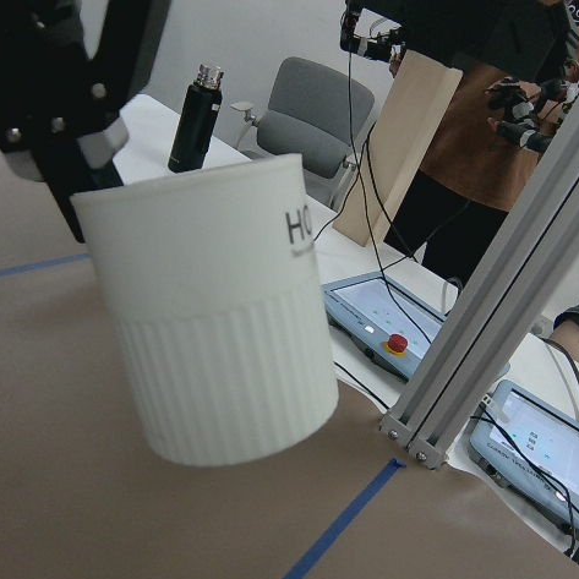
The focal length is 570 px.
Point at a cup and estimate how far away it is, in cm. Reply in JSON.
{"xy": [203, 256], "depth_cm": 18.4}
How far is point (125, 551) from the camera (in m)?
0.368
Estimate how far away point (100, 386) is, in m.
0.481
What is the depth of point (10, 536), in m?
0.349
